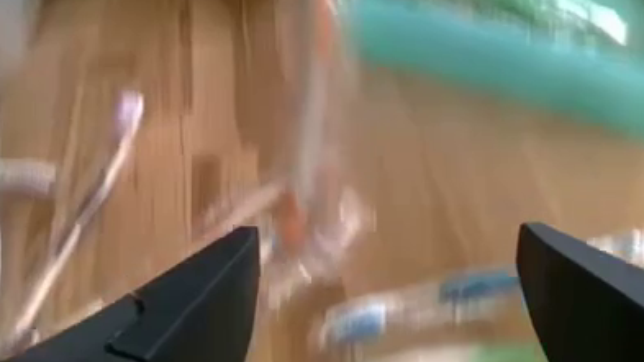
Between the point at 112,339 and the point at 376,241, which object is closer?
the point at 112,339

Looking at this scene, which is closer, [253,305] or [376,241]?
[253,305]

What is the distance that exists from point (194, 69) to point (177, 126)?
56 millimetres

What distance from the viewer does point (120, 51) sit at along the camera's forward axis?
425 millimetres

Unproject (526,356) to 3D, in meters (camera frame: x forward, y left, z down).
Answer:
(0.280, -0.108, 0.092)

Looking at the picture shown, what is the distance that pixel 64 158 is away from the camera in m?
0.371

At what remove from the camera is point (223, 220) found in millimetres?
334

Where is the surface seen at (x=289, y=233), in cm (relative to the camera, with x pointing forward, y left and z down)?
(32.7, 1.9, 3.1)

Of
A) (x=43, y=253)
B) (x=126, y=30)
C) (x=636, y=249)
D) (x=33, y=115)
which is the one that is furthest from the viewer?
(x=126, y=30)

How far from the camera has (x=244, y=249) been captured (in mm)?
93

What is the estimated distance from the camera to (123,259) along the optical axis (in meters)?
0.327

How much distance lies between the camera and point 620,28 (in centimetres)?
37.0

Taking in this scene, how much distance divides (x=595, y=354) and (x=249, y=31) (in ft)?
1.290

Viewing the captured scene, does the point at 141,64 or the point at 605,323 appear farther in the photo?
the point at 141,64

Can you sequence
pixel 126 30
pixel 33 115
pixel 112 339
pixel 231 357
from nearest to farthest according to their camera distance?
pixel 112 339, pixel 231 357, pixel 33 115, pixel 126 30

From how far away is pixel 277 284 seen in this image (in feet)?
1.018

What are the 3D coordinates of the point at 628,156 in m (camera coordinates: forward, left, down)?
(0.342, -0.204, -0.016)

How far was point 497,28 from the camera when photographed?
1.064 feet

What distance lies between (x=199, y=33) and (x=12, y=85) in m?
0.146

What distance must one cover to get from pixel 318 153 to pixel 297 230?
59 mm

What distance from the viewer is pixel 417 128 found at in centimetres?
36.6

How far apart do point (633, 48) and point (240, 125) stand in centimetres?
30.4

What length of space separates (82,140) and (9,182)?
53 mm
